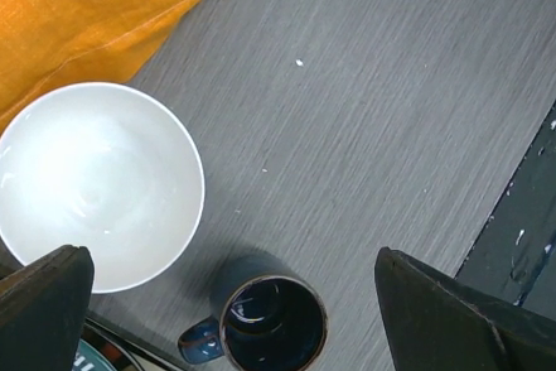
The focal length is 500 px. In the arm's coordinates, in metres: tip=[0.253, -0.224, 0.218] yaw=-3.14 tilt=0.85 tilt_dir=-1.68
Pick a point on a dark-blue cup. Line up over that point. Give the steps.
Dark-blue cup: pixel (269, 323)
Where the gripper would land: (204, 220)
Offset right in the picture ≈ 0.047 m
Offset up in the picture ≈ -0.074 m
Picture right, in the arm's axes = (cos(yaw), sin(yaw)) = (cos(-3.14), sin(-3.14)) = (-1.000, -0.002)
Picture up, in the arm's axes = (-sin(yaw), cos(yaw)) = (0.002, -1.000)
Move = offset right × picture right + offset up × picture up = 0.047 × (-1.000, -0.002) + (-0.074) × (0.002, -1.000) = (-0.047, 0.074) m
Target = tip + move = (0.253, -0.224) + (-0.047, 0.074) = (0.206, -0.150) m
Distance to move = √((-0.047)² + 0.074²) = 0.088 m
Already lined up (within 0.02 m)? 0.088 ≥ 0.02, so no
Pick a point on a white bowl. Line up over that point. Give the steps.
White bowl: pixel (97, 168)
Where the gripper would land: (204, 220)
Offset right in the picture ≈ -0.066 m
Offset up in the picture ≈ 0.031 m
Picture right, in the arm's axes = (cos(yaw), sin(yaw)) = (cos(-3.14), sin(-3.14)) = (-1.000, -0.002)
Picture up, in the arm's axes = (-sin(yaw), cos(yaw)) = (0.002, -1.000)
Move = offset right × picture right + offset up × picture up = -0.066 × (-1.000, -0.002) + 0.031 × (0.002, -1.000) = (0.066, -0.031) m
Target = tip + move = (0.253, -0.224) + (0.066, -0.031) = (0.319, -0.255) m
Distance to move = √(0.066² + (-0.031)²) = 0.073 m
Already lined up (within 0.02 m)? 0.073 ≥ 0.02, so no
